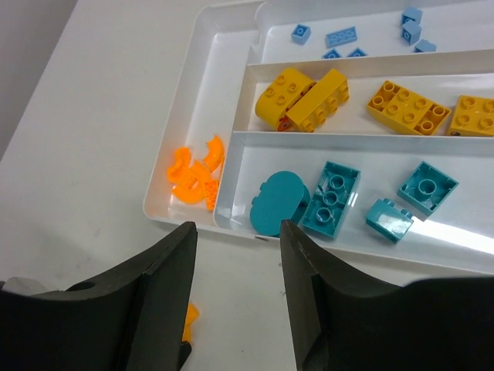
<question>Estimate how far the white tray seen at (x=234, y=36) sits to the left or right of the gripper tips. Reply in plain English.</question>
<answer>That's 0.012 m to the left.</answer>
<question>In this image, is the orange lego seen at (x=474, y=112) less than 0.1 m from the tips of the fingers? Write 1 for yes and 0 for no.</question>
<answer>0</answer>
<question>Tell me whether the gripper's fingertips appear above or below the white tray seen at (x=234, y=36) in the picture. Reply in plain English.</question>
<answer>The gripper's fingertips appear below the white tray seen at (x=234, y=36) in the picture.</answer>
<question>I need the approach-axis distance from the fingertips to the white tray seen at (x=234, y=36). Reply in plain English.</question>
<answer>0.322 m ahead.</answer>
